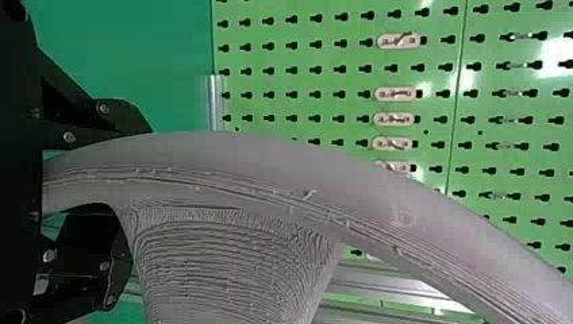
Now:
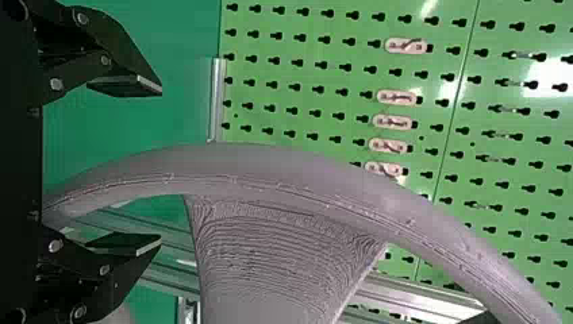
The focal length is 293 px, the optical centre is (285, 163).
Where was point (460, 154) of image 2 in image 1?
[468, 144]
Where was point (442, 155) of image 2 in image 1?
[450, 148]
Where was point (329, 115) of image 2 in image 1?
[328, 119]
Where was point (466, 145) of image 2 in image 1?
[474, 134]
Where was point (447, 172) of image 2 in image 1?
[457, 164]
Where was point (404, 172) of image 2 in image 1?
[412, 168]
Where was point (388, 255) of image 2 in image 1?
hidden
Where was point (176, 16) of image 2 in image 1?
[167, 39]
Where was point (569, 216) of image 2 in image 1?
out of view
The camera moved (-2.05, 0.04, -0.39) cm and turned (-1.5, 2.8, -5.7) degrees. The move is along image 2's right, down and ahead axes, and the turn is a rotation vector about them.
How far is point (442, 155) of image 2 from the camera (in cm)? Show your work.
In image 1: (450, 148)
Lens distortion: small
Without the rotation = (450, 148) rotated by (1.5, -2.8, 5.7) degrees = (433, 156)
Disparity in x = 433 − 442 = -9 px, too small to triangulate
Estimated depth ≈ 56.6 cm
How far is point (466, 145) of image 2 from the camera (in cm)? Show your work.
In image 1: (474, 134)
Lens distortion: small
Without the rotation = (474, 134) rotated by (1.5, -2.8, 5.7) degrees = (457, 145)
Disparity in x = 457 − 466 = -9 px, too small to triangulate
Estimated depth ≈ 55.4 cm
